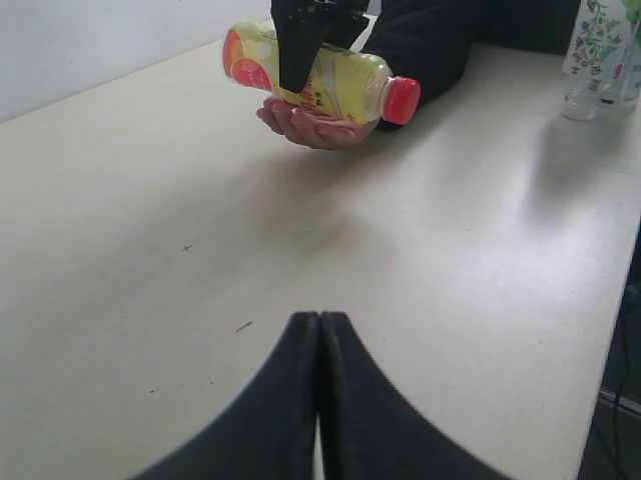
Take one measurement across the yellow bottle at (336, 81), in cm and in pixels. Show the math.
Real size ≈ 18.1 cm
Endpoints: (223, 50), (417, 103)
Size in the image = √((417 - 223)² + (103 - 50)²) = 201 px
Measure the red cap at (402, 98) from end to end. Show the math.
Real size ≈ 3.5 cm
Endpoints: (395, 122), (409, 78)
Size in the image = √((409 - 395)² + (122 - 78)²) = 46 px
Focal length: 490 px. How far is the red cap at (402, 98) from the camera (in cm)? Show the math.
Depth = focal length × real size / size in the image = 490 × 3.5 / 46 = 37.3 cm
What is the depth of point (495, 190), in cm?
47.1
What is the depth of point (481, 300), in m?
0.359
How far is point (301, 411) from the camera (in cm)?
7.6
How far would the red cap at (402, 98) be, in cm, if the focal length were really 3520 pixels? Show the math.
Depth = focal length × real size / size in the image = 3520 × 3.5 / 46 = 267.8 cm
